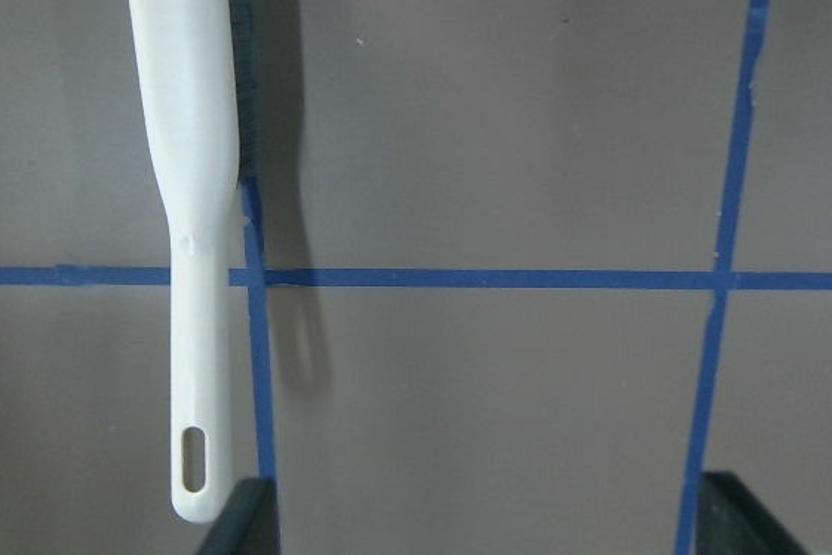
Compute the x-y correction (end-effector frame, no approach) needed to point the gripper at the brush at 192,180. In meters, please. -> Move 0.112 m left and 0.072 m up.
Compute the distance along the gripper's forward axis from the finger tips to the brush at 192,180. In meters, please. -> 0.132 m forward.
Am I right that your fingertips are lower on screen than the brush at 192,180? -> Yes.
